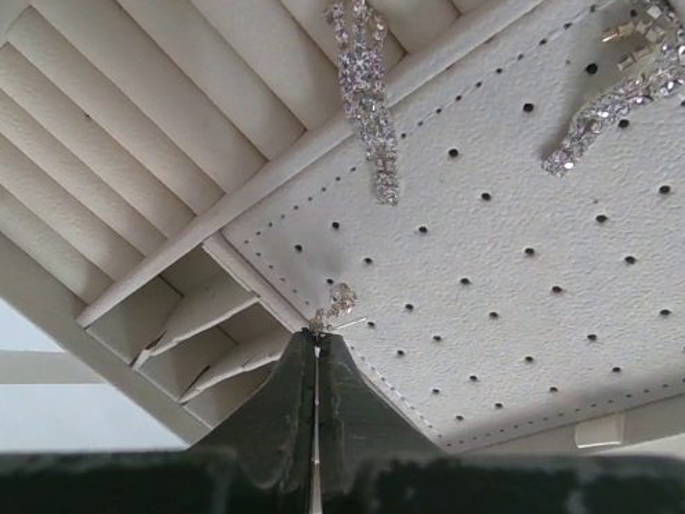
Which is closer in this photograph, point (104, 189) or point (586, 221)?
point (586, 221)

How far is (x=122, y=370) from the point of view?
0.598 ft

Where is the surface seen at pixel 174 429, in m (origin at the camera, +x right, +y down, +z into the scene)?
(-0.054, 0.056, 0.189)

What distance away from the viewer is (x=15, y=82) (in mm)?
140

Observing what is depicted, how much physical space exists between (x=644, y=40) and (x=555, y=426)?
102 mm

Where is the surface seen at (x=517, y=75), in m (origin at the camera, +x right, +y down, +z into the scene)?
(0.031, -0.032, 0.108)

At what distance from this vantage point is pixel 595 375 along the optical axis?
14.6cm

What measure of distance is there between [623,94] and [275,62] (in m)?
0.066

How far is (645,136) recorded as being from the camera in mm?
109

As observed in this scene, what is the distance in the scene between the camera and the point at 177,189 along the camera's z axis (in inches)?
5.90

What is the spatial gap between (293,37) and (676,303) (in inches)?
3.85

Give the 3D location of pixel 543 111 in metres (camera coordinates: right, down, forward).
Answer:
(0.037, -0.027, 0.110)

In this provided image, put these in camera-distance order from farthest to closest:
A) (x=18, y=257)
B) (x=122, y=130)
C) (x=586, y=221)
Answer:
(x=18, y=257)
(x=122, y=130)
(x=586, y=221)

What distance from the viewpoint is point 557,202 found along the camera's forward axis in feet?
0.397

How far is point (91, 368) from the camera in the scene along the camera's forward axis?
0.176m

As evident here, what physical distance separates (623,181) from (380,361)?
0.253 feet

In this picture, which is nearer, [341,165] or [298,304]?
[341,165]

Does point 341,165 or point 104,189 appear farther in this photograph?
point 104,189

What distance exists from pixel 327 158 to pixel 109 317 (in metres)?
0.099

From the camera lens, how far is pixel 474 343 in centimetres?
15.0

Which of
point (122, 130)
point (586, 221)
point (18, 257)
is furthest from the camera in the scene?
point (18, 257)

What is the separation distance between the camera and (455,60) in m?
0.105

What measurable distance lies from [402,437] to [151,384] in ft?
0.423
